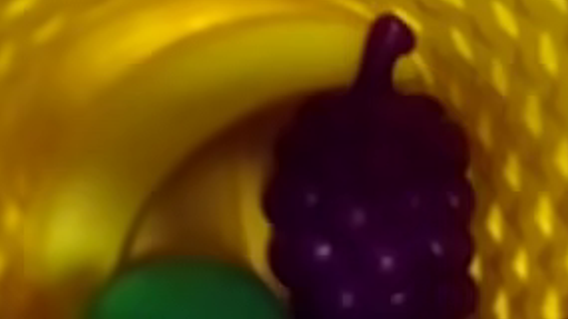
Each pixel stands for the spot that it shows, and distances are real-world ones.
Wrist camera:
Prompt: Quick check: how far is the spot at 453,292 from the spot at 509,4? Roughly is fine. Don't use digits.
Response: eight centimetres

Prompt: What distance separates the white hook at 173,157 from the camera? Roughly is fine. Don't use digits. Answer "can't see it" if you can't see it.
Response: can't see it

